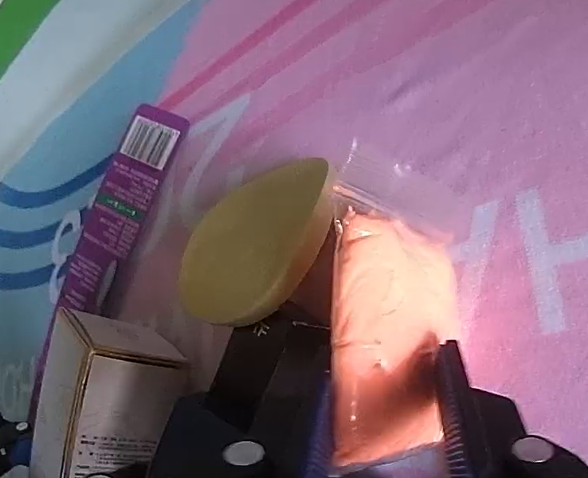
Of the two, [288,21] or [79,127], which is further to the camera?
[79,127]

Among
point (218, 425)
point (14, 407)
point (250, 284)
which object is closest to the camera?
point (218, 425)

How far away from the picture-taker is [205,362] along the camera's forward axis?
0.21 metres

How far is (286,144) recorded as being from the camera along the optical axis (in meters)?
0.22

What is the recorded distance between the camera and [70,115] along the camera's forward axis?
44.5cm

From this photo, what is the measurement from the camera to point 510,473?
6.9 centimetres

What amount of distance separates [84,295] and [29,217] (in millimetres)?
222

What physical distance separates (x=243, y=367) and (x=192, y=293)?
38mm

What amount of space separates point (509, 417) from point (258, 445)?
4.9cm

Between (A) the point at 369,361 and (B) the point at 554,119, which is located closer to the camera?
(A) the point at 369,361

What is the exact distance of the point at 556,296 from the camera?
12.7cm

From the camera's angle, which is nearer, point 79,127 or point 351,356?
point 351,356

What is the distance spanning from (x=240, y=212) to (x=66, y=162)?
295 millimetres

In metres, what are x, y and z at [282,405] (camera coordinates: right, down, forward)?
(-0.003, 0.033, 0.094)

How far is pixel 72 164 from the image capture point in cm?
39.3

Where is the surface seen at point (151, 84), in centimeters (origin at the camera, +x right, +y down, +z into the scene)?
(-10.7, -11.1, 33.7)

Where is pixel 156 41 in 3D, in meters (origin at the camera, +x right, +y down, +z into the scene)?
(-0.116, -0.156, 0.363)

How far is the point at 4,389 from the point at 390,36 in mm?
428

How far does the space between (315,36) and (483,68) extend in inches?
3.90

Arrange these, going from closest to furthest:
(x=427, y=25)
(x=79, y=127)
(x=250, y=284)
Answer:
(x=250, y=284)
(x=427, y=25)
(x=79, y=127)

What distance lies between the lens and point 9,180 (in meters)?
0.54

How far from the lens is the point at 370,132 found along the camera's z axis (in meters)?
0.19

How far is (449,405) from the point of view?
0.09m
